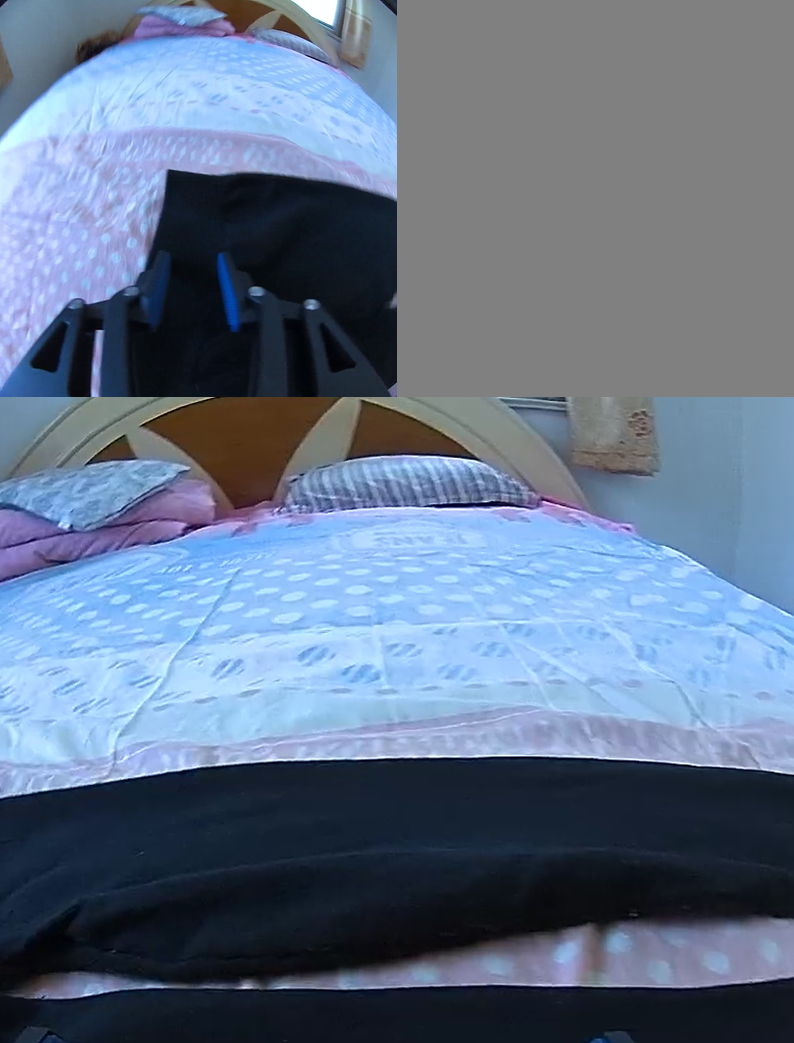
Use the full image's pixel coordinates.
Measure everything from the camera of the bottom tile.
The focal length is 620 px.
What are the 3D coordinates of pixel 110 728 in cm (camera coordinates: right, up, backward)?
(-20.7, 0.0, -42.3)

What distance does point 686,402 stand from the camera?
5.629 ft

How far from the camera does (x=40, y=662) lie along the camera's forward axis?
0.590m

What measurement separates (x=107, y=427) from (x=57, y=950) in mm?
1811

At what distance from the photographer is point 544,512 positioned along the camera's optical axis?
138.7 cm

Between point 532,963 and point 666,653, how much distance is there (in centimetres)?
42.1

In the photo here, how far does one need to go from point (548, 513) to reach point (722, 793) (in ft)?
3.953

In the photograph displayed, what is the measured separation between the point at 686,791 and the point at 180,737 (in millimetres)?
314

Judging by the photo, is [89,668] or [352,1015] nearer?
[352,1015]

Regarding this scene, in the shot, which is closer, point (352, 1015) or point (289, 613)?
point (352, 1015)

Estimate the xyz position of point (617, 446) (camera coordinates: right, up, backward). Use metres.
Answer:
(0.665, 0.840, -1.668)

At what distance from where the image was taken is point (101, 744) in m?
0.402

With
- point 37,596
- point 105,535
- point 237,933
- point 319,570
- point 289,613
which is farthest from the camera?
point 105,535

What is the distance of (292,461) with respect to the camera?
1685mm

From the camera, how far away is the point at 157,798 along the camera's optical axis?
12.81 inches

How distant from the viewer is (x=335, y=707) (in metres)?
0.429

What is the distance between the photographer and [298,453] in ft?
5.499
